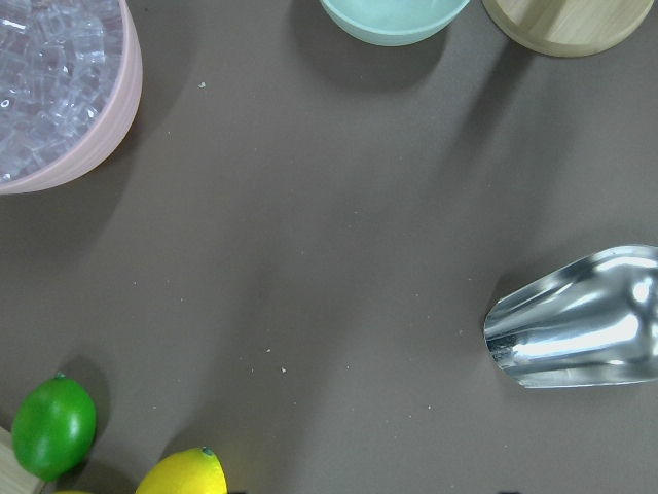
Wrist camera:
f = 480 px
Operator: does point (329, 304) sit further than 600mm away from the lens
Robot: No.
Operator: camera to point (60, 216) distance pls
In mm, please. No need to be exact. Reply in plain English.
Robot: From the lens, point (60, 216) is about 397mm away.
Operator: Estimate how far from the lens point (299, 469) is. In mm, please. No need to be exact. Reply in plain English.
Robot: In camera coordinates, point (299, 469) has a depth of 372mm.
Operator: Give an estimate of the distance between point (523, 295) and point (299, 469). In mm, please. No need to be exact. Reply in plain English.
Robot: The straight-line distance between point (523, 295) and point (299, 469) is 220mm.
